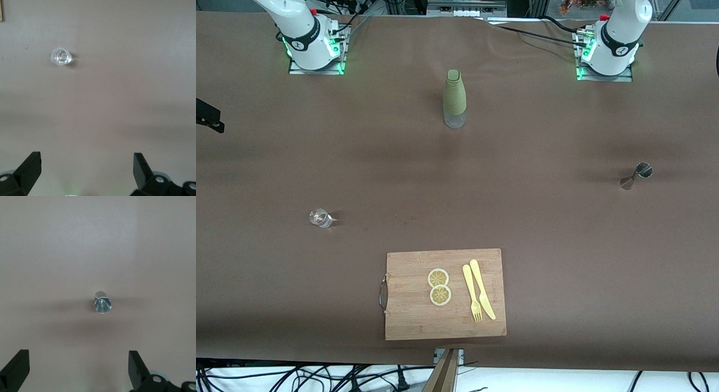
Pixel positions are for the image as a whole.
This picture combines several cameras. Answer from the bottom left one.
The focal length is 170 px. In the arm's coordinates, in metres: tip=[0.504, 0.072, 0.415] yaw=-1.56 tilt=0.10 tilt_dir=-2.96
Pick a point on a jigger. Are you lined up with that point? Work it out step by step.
Jigger: pixel (102, 302)
Spot straight below the gripper: (85, 284)
Gap right in the image ≈ 0.050 m
Gap up in the image ≈ -0.039 m
Image right, in the arm's axes = (cos(yaw), sin(yaw)) = (cos(-1.56), sin(-1.56)) = (0.011, -1.000)
Image up, in the arm's axes = (-sin(yaw), cos(yaw)) = (1.000, 0.011)
Move = gap right × image right + gap up × image up = 0.050 × (0.011, -1.000) + (-0.039) × (1.000, 0.011) = (-0.038, -0.050) m
Goal = tip + move = (0.504, 0.072) + (-0.038, -0.050) = (0.466, 0.022) m
Distance to move = √((-0.038)² + (-0.050)²) = 0.063 m
Lined up (within 0.02 m)? 0.063 ≥ 0.02, so no
